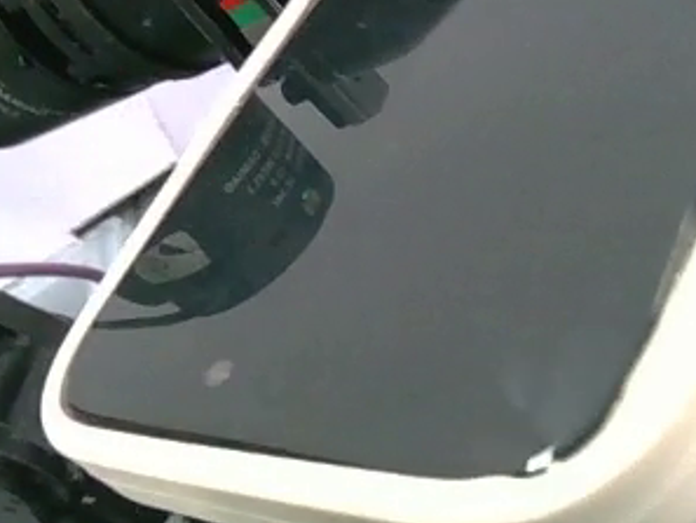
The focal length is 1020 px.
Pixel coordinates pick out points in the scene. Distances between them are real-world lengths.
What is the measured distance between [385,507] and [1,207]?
0.716 meters

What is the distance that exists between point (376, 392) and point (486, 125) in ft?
0.088

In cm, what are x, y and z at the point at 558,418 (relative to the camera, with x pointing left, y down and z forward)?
(-1.3, 1.0, 6.1)

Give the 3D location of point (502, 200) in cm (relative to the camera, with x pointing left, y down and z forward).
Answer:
(-1.2, -0.5, 7.9)

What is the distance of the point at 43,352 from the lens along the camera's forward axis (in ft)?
1.466

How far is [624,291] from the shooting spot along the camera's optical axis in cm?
6.4

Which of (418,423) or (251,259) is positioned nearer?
(418,423)

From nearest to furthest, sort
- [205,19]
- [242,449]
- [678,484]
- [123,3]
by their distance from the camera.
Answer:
[678,484], [242,449], [205,19], [123,3]

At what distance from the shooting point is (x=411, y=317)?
0.251 feet

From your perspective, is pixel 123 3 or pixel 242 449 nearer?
pixel 242 449

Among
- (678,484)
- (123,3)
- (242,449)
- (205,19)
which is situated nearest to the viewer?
(678,484)

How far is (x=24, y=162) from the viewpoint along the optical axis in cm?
72.0

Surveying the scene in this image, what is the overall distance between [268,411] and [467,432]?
0.79 inches

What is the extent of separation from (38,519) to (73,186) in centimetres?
33.3

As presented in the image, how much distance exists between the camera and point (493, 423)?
6.4cm

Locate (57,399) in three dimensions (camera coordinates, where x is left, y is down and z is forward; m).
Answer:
(0.028, 0.014, 0.102)

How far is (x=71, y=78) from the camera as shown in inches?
8.82

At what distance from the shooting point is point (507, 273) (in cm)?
7.3

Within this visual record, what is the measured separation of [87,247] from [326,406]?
69.9 centimetres

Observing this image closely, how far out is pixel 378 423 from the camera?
71mm

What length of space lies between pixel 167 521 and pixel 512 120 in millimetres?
446

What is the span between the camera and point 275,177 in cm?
10.4

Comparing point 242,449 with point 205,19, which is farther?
point 205,19
